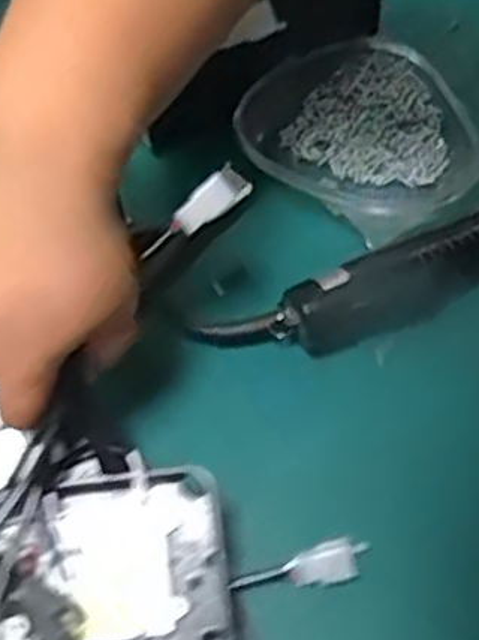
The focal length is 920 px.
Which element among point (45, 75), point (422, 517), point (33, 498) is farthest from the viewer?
point (422, 517)

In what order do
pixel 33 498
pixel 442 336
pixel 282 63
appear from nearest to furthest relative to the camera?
pixel 33 498 → pixel 442 336 → pixel 282 63

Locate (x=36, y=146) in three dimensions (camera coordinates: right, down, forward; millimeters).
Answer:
(-79, -68, 370)

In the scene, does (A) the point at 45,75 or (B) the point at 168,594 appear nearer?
(A) the point at 45,75

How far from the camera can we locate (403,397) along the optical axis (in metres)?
0.503

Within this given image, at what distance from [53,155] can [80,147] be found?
0.011 m

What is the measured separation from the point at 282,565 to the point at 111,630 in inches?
3.52

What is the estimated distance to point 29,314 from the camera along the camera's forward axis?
1.265ft

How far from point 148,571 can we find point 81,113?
0.206 metres

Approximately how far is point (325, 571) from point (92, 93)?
0.247 meters

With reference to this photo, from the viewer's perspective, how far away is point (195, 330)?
21.15 inches

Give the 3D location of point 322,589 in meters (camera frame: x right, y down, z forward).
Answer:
(0.041, 0.133, 0.445)

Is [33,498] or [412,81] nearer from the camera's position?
[33,498]

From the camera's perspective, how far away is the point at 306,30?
23.75 inches

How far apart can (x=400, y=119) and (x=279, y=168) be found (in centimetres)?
9.4

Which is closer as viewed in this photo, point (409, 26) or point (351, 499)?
point (351, 499)

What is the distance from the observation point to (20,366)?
1.289 feet

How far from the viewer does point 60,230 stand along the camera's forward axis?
37.8 centimetres

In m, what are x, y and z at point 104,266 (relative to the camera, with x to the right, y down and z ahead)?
(-0.056, -0.022, 0.390)

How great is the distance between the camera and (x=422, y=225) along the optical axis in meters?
0.534

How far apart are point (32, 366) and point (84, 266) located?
0.160ft

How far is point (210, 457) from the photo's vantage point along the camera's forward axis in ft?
1.599

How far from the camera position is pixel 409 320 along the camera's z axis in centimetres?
51.8
